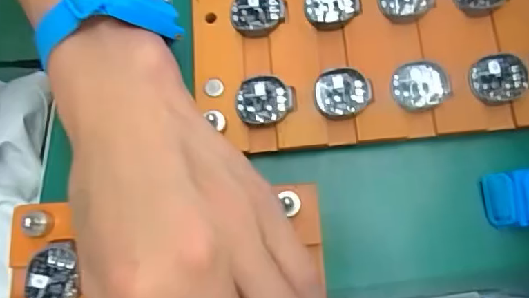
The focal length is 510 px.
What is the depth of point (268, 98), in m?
0.253
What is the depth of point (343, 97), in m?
0.254
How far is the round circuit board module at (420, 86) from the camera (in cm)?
25.6
